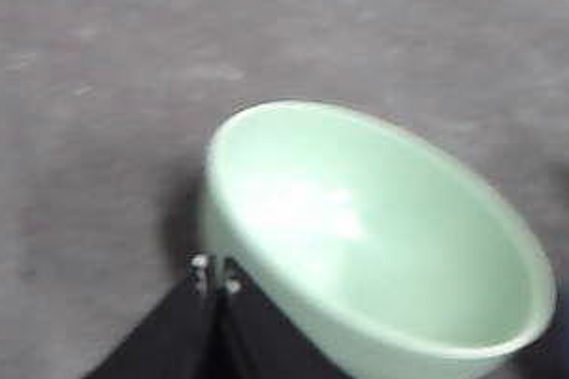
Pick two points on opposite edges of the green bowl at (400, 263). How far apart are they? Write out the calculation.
Real span: about 13.0 cm
Edge pixels: (231, 117), (506, 356)
Apparent span = sqrt((506 - 231)^2 + (356 - 117)^2) = 364 px
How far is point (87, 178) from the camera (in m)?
0.367
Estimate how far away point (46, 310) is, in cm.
29.7
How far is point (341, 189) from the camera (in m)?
0.383
